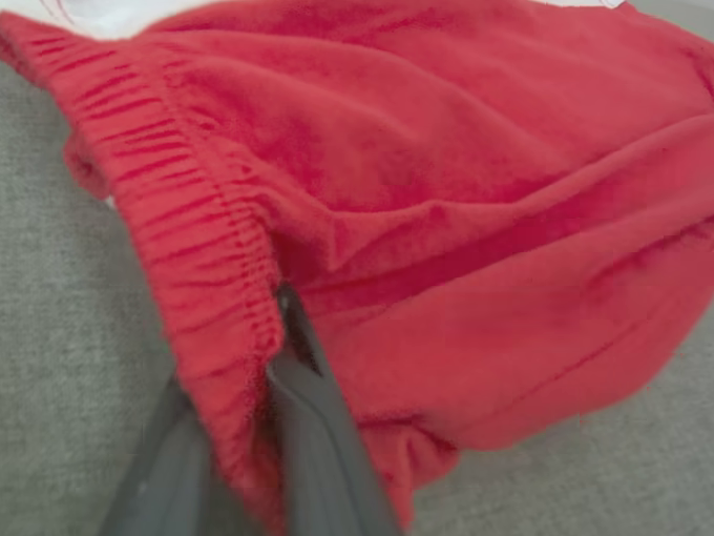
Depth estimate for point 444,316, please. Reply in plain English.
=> Depth: 11.1 cm.
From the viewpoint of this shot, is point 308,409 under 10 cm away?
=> yes
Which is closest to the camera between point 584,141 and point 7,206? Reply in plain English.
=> It's point 7,206.
